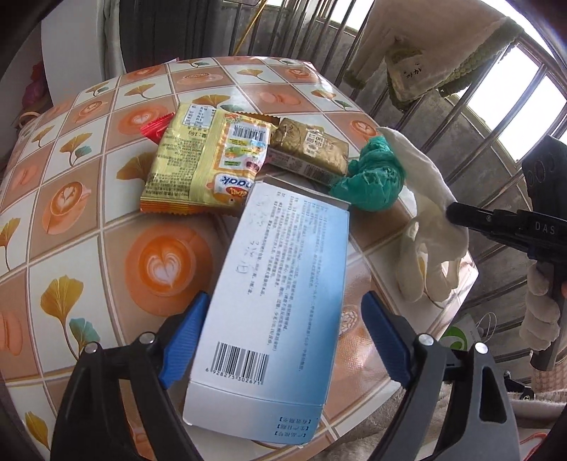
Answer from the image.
Of the two, point column 382, row 342 and point column 213, row 156, the farther is point column 213, row 156.
In the real scene, point column 208, row 168 and point column 382, row 342 are separated by 15.4 cm, point to point.
Comparing how far point column 219, row 72 and point column 384, row 283 are from the camera, the nearer is point column 384, row 283.
Seen from the camera, point column 312, row 55 lies at a depth of 100.1 cm.
The camera depth at point column 208, row 168 is 14.7 cm.
